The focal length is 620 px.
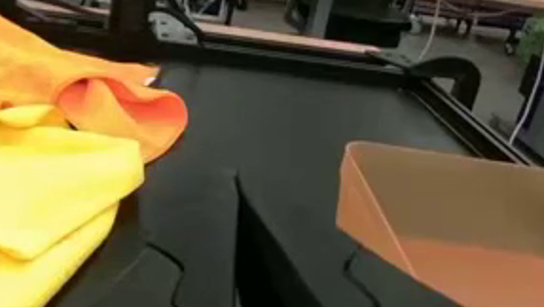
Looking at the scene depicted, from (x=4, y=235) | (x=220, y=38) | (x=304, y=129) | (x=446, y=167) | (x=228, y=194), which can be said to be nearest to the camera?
(x=228, y=194)

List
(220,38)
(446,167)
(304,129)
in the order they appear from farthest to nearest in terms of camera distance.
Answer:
1. (220,38)
2. (304,129)
3. (446,167)

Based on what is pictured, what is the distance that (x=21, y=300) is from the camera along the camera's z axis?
305 mm

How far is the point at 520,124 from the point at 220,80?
2486 mm

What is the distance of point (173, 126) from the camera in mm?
522

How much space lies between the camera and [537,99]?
290.7 cm

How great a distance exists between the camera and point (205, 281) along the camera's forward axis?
0.219 ft

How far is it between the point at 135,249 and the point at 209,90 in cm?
29.7

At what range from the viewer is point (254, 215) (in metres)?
0.087

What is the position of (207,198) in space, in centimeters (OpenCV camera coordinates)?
(-1.0, 0.7, 9.2)

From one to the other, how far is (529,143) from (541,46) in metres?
0.496

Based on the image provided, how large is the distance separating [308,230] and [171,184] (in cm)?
38.6

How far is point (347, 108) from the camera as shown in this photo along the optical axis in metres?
0.682

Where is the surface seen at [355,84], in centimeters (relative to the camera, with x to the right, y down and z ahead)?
(9.7, -8.5, 76.0)

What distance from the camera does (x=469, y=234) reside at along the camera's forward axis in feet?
1.556

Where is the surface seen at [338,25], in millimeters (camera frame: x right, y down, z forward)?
(287, -575, 2781)

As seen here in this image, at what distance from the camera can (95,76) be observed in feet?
1.690

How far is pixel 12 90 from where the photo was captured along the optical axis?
51.3cm

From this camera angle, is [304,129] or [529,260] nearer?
[529,260]

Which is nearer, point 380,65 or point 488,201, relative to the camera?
point 488,201

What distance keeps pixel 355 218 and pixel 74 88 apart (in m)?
0.265

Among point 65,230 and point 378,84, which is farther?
point 378,84

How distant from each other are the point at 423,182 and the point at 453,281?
0.067 m
